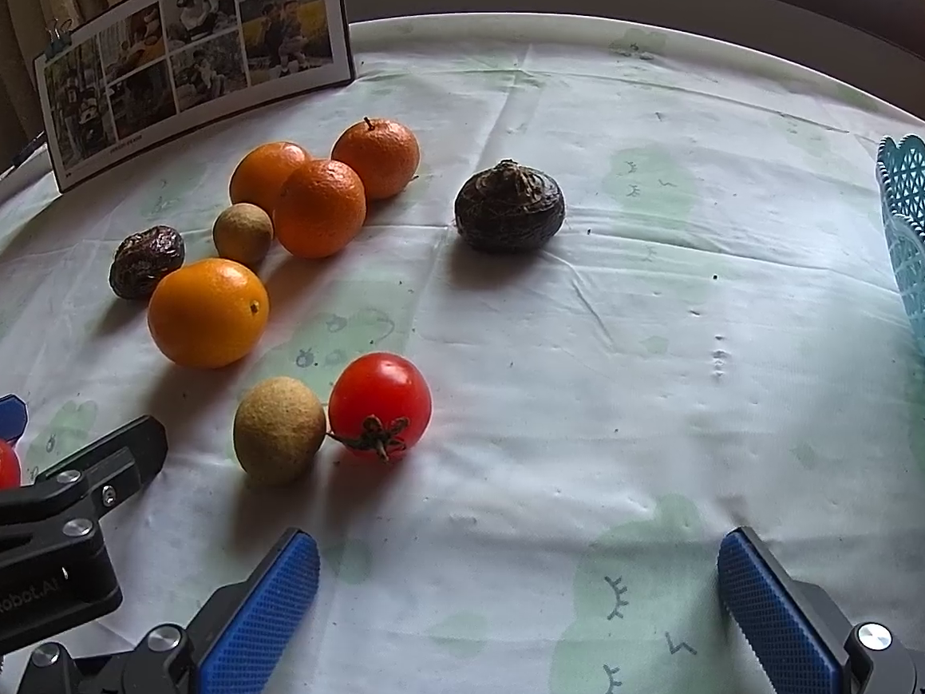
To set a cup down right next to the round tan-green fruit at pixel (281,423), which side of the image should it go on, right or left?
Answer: left
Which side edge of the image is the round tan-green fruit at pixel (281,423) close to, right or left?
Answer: left
